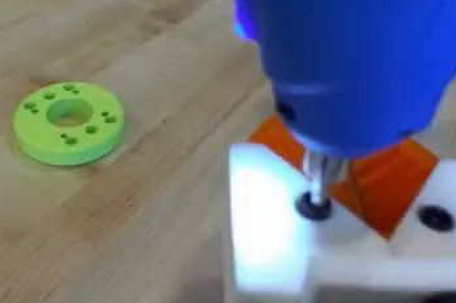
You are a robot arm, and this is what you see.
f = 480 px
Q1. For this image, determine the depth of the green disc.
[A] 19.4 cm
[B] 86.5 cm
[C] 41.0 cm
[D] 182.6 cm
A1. C

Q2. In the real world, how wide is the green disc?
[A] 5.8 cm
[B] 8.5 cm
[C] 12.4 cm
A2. B

